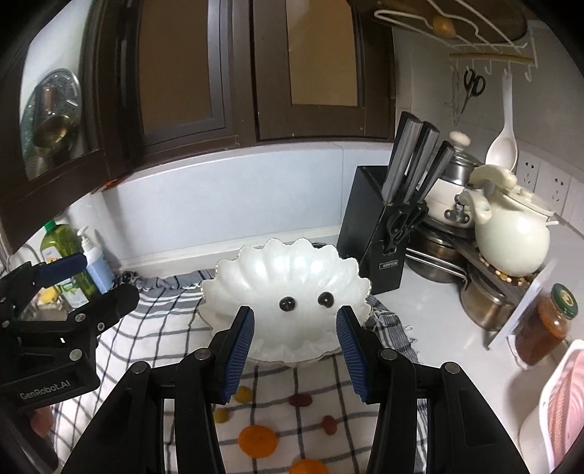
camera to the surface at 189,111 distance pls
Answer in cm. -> That's 45 cm.
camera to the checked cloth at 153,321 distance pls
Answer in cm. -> That's 38 cm.
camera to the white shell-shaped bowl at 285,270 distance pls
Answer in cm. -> That's 47 cm.
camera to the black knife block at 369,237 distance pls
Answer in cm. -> That's 36 cm.
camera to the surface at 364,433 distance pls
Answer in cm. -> That's 21 cm.
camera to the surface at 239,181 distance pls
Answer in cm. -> That's 44 cm.
